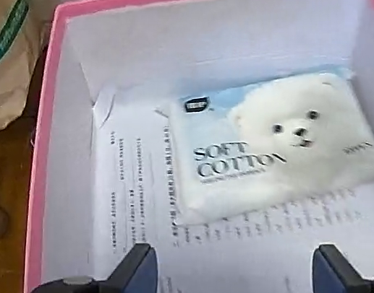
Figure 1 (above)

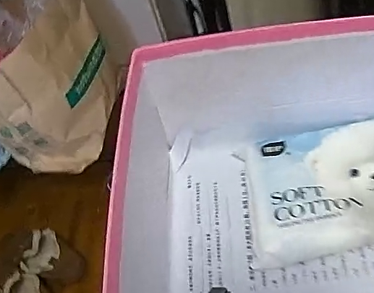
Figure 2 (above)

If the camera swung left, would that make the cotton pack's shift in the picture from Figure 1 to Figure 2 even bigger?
Yes

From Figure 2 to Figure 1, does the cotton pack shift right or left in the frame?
Left

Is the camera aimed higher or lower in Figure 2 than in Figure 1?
Higher

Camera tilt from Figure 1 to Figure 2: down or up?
Up

